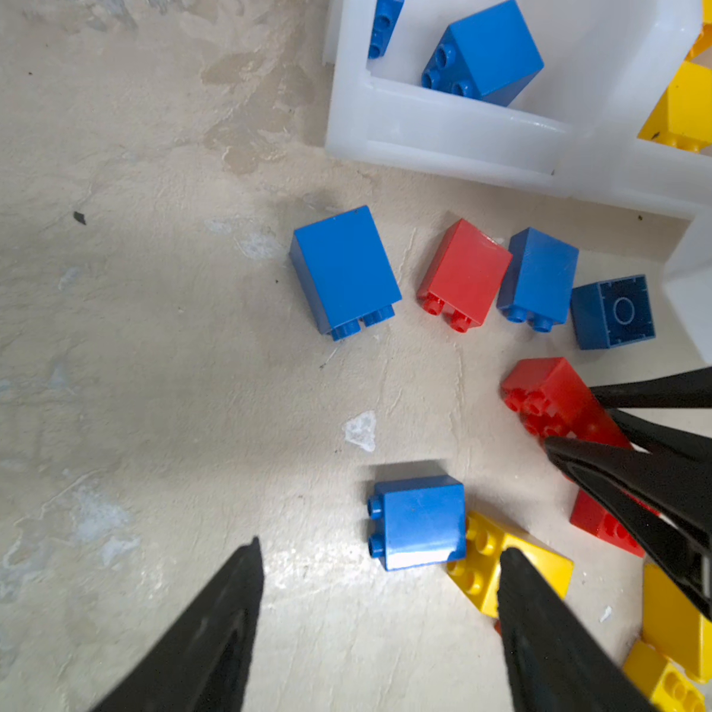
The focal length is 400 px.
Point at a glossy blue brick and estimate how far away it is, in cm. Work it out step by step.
Position in the image: (415, 508)
Endpoints: (375, 527), (466, 517)
Apparent span = √((466 − 375)² + (527 − 517)²) = 92 px
Physical span ≈ 4.2 cm
Depth = focal length × physical span ÷ apparent span = 400 × 4.2 ÷ 92 = 18.3 cm
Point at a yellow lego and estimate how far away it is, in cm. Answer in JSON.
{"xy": [707, 648], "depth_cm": 19.4}
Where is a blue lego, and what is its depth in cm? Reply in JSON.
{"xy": [486, 60], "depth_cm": 17.7}
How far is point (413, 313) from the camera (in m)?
0.198
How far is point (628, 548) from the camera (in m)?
0.200
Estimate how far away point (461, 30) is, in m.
0.174
